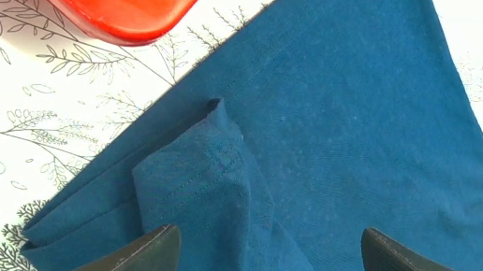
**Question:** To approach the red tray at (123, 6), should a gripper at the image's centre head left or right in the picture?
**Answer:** left

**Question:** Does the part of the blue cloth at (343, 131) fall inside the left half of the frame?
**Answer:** no

